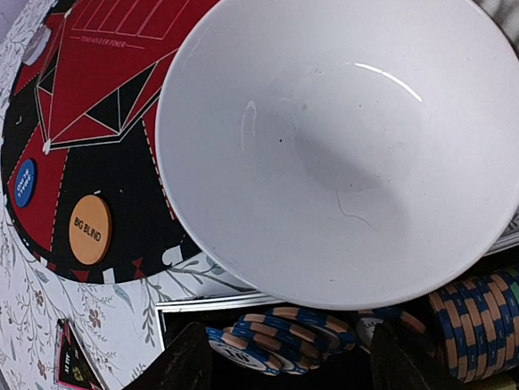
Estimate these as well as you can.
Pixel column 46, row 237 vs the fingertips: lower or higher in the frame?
higher
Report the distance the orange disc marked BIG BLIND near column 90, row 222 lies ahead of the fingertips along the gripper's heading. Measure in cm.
about 8.7 centimeters
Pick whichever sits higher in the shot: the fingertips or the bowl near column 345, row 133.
the bowl near column 345, row 133
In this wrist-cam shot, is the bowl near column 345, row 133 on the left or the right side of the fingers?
right
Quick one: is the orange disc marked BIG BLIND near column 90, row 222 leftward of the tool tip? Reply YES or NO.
YES
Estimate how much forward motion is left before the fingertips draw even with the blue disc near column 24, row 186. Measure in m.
about 0.136 meters
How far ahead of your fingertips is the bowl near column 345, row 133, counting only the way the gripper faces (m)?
about 0.066 meters
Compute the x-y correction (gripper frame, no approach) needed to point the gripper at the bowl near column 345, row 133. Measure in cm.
2.5 centimeters right, 5.0 centimeters up
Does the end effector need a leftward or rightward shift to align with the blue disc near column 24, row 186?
left
